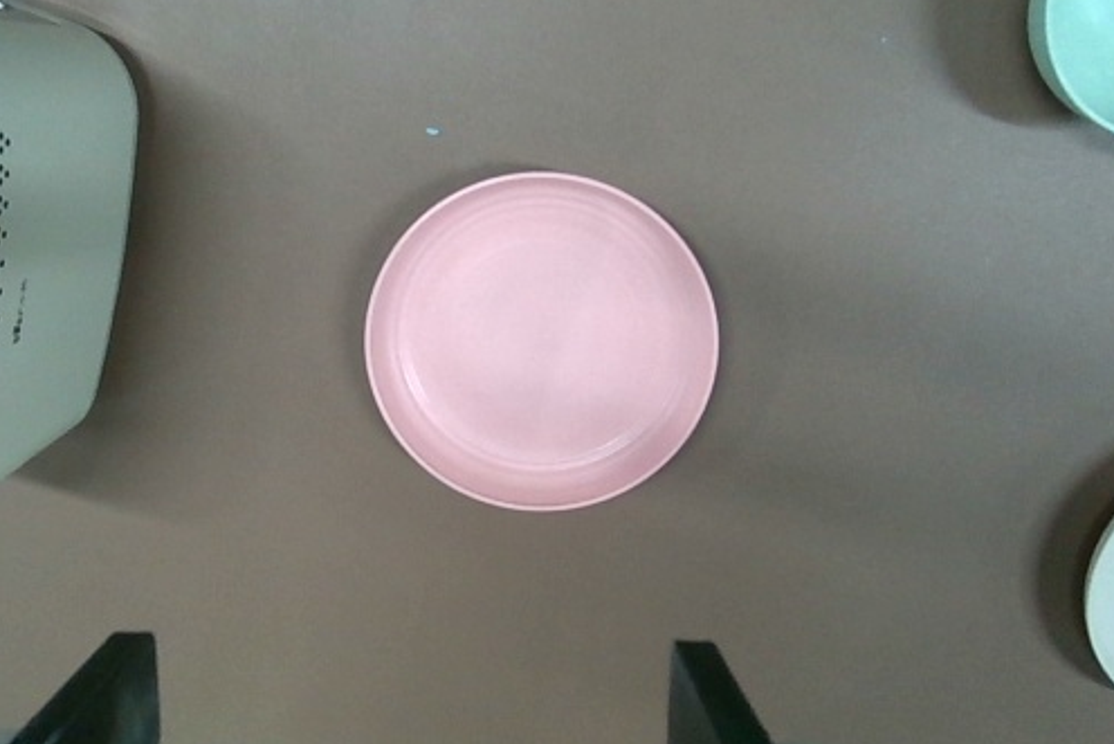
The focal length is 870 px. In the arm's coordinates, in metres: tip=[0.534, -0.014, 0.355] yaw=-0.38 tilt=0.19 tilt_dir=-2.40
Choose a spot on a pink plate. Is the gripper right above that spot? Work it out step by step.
Pink plate: pixel (540, 336)
Going straight down, the gripper lands at: (501, 307)
Offset right in the image ≈ 0.022 m
Offset up in the image ≈ -0.017 m
Image right, in the arm's axes = (cos(yaw), sin(yaw)) = (cos(-0.38), sin(-0.38)) = (0.929, -0.371)
Image up, in the arm's axes = (-sin(yaw), cos(yaw)) = (0.371, 0.929)
Move = offset right × image right + offset up × image up = 0.022 × (0.929, -0.371) + (-0.017) × (0.371, 0.929) = (0.014, -0.024) m
New position = tip + move = (0.534, -0.014) + (0.014, -0.024) = (0.548, -0.038) m
Length of the move = √(0.014² + (-0.024)²) = 0.028 m
Lined up (within 0.02 m)? 0.028 ≥ 0.02, so no
